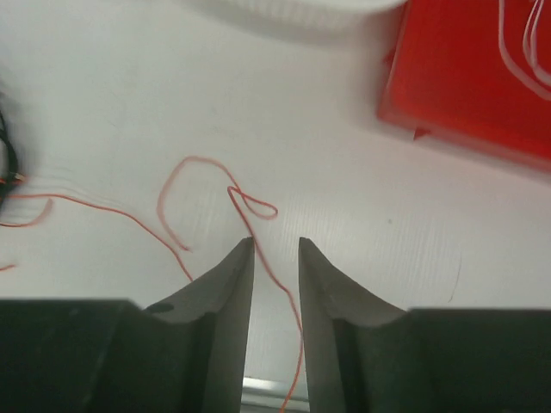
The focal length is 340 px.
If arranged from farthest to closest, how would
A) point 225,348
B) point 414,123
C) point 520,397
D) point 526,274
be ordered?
point 526,274 → point 414,123 → point 225,348 → point 520,397

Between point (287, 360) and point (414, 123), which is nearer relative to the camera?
point (414, 123)

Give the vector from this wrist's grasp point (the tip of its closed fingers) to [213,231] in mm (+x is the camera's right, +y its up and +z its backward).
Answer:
(-62, -4, -187)

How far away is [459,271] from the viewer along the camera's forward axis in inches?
14.04

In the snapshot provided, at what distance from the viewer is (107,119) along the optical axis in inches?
12.95

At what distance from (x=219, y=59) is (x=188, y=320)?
32.8cm

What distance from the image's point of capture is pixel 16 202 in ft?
1.049

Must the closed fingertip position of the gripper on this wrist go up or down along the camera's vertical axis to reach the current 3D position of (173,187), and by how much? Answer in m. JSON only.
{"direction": "up", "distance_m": 0.041}

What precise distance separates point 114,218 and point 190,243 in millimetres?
78

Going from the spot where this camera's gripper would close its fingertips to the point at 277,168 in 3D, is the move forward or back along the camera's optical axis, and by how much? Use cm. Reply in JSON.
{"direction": "forward", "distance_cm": 19.3}

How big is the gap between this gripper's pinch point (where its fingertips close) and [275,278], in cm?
19.8

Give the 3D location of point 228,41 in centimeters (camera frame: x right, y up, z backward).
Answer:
(-4.9, 17.2, -34.0)

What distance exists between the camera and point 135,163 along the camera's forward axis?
33.1cm

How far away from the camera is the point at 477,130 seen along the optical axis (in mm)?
279

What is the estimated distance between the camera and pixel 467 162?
0.358 meters

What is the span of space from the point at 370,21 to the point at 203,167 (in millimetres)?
233

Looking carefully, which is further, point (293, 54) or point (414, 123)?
point (293, 54)

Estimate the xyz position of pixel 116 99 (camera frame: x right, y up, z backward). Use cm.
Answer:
(-15.8, 11.0, -33.0)

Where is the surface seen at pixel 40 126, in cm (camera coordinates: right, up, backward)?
(-23.0, 8.2, -32.3)

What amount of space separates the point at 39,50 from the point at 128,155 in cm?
13.3

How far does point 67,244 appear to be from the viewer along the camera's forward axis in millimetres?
323

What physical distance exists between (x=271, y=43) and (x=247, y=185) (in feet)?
0.488

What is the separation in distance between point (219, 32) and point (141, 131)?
0.128 meters

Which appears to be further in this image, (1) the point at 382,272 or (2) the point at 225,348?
(1) the point at 382,272

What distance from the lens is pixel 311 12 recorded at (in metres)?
0.285

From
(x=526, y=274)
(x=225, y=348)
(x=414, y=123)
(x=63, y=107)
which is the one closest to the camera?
(x=225, y=348)

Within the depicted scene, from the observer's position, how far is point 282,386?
0.340 meters
